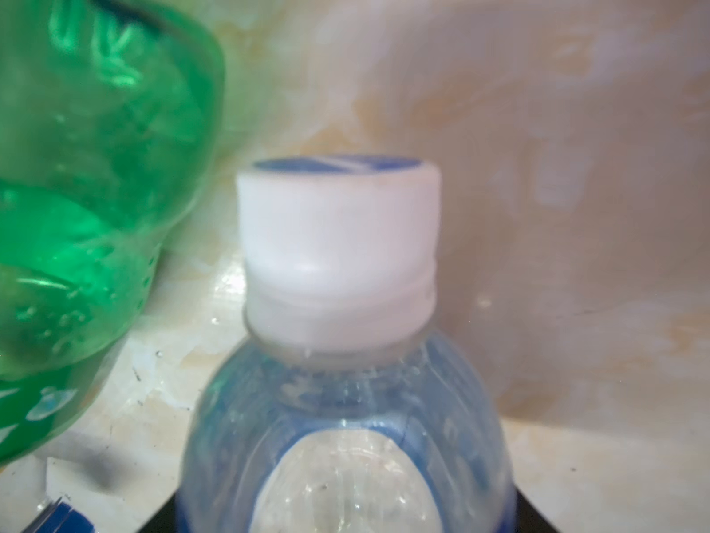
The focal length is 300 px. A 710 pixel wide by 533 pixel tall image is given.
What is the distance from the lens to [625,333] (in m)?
0.088

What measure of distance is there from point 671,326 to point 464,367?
2.16 inches

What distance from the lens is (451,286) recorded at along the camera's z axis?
0.089 m

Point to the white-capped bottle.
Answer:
(342, 415)

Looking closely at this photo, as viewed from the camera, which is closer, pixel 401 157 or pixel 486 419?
pixel 401 157

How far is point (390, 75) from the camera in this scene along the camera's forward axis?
0.071 meters

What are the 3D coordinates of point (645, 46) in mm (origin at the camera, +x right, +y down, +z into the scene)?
(62, -44, 64)

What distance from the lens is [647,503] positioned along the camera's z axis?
108mm

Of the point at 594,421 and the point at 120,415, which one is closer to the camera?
the point at 594,421

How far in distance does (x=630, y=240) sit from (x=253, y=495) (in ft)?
0.368

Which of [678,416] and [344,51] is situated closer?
[344,51]

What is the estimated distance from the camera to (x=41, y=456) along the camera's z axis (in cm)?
13.8

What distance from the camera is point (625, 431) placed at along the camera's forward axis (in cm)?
9.9

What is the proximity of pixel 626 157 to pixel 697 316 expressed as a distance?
47mm

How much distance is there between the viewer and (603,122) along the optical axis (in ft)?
0.229

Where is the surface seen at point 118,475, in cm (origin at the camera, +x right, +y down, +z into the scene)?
(-11.6, 9.6, 14.7)

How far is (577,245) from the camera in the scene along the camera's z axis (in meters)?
0.081
